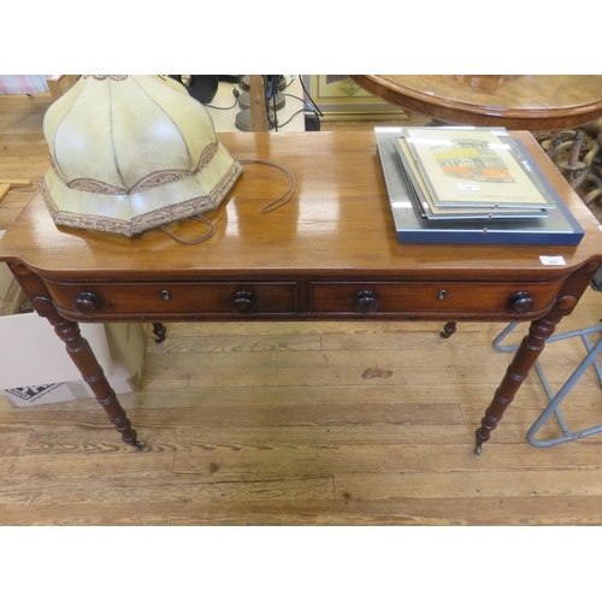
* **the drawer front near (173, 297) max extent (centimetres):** 46.6
